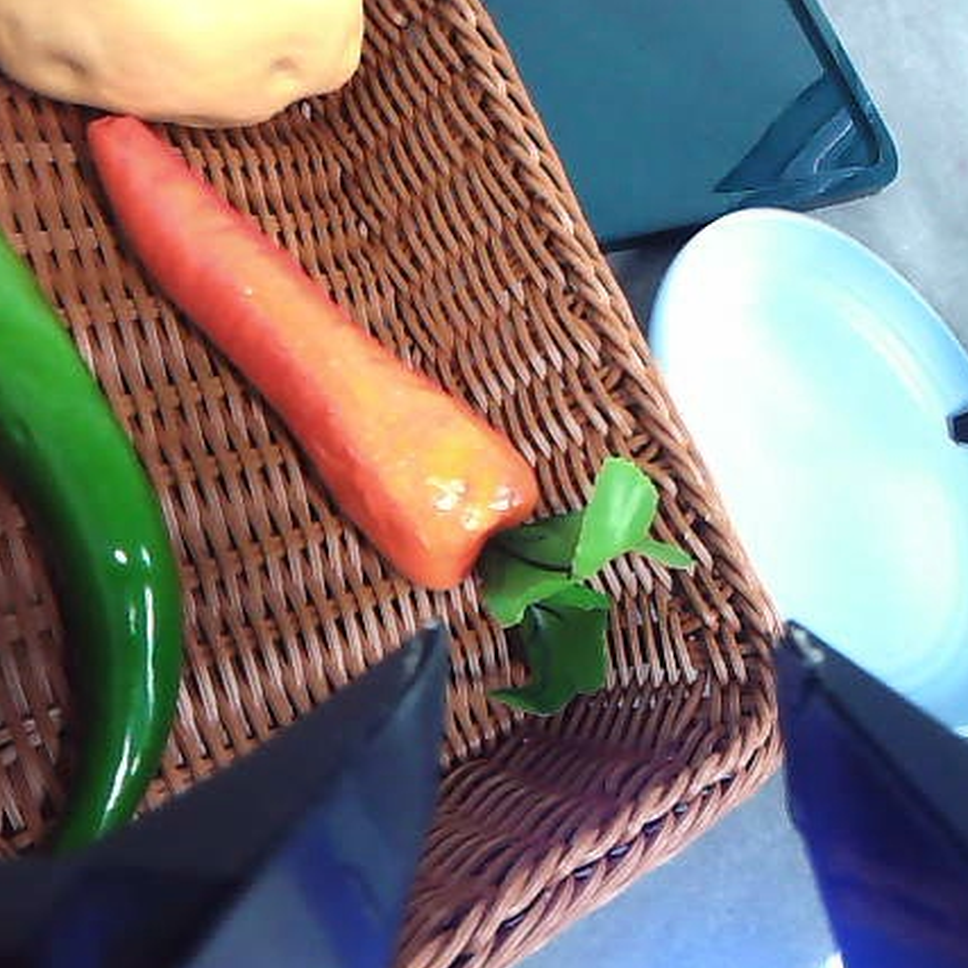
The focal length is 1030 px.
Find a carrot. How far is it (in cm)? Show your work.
Pixel: (304, 370)
Endpoints: (91, 123), (486, 539)
Apparent size = sqrt((486 - 91)^2 + (539 - 123)^2) = 574 px
Real size ≈ 14.0 cm
Distance from the camera = focal length * real size / apparent size = 1030 * 14.0 / 574 = 25.1 cm
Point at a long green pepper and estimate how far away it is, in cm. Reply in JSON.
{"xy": [30, 452], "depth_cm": 20.7}
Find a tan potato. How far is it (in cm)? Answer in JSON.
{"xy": [168, 7], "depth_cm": 23.7}
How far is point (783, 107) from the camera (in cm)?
47.9
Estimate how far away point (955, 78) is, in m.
0.60
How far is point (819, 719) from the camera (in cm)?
10.0
